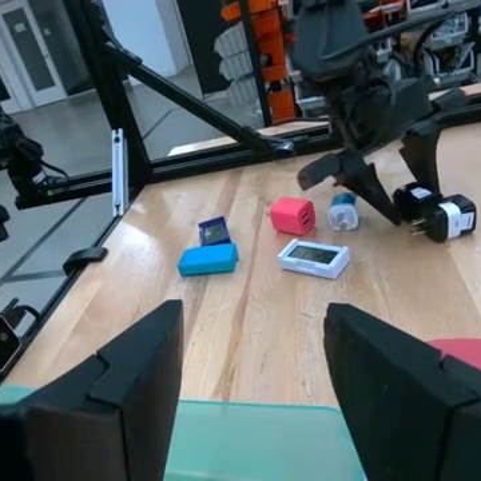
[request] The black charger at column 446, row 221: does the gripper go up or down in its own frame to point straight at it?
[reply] Shift down.
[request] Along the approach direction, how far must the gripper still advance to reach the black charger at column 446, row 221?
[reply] Roughly 27.7 centimeters.
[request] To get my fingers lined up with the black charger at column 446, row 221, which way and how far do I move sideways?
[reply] Best guess: 20.4 centimeters to the right.
